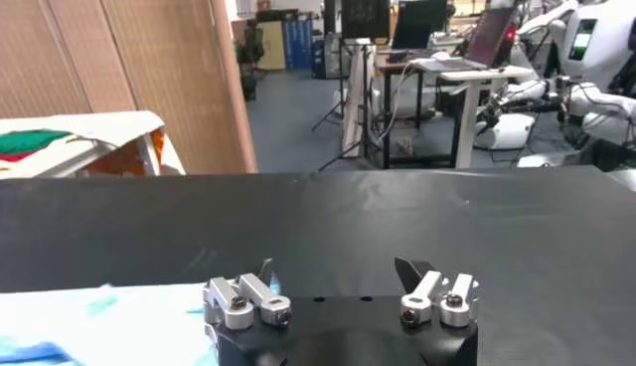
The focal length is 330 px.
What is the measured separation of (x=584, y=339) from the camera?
0.907ft

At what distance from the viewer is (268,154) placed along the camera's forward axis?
300.7 cm

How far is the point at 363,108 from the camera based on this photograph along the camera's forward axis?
7.657 ft

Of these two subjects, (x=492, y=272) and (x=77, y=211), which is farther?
(x=77, y=211)

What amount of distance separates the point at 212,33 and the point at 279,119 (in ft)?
7.106

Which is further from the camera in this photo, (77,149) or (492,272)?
(77,149)

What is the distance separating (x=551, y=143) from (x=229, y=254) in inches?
118.10

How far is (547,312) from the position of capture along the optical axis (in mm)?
302

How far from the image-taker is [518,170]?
0.557 m

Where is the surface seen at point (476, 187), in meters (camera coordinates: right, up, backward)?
(0.248, 0.002, -0.519)

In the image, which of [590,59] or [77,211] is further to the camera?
[590,59]

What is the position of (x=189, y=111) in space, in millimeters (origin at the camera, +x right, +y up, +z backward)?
(-765, 448, -1908)

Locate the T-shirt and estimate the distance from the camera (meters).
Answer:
(99,319), 0.328 meters

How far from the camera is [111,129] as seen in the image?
3.419 feet

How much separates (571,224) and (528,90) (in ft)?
5.359

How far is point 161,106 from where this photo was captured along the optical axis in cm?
183.7

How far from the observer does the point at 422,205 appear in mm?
484

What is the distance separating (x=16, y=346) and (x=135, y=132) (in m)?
0.949
